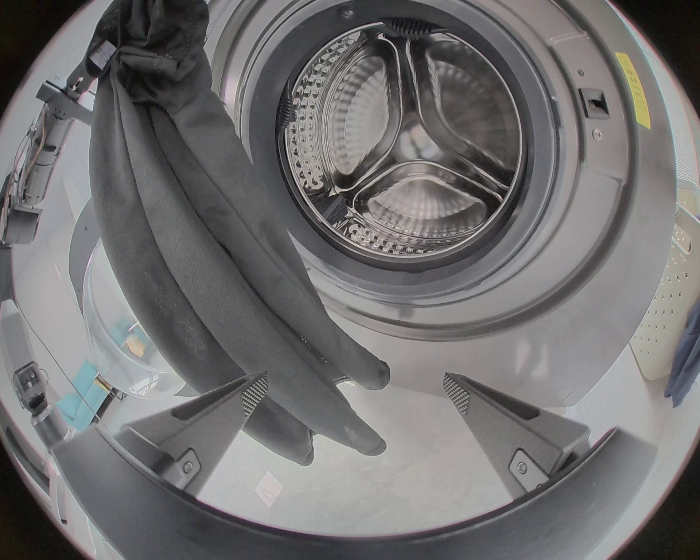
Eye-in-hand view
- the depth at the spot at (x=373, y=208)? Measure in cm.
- About 50 cm.
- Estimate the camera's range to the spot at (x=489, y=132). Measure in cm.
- The spot at (x=489, y=132) sits about 25 cm away.
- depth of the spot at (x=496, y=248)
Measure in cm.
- Depth: 14 cm.
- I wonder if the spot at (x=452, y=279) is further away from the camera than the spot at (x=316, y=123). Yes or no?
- no
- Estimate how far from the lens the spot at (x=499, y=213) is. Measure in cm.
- Maybe 17 cm.
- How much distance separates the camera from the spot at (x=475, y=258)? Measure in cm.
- I'd say 16 cm.
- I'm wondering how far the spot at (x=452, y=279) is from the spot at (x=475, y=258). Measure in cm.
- I'd say 3 cm.
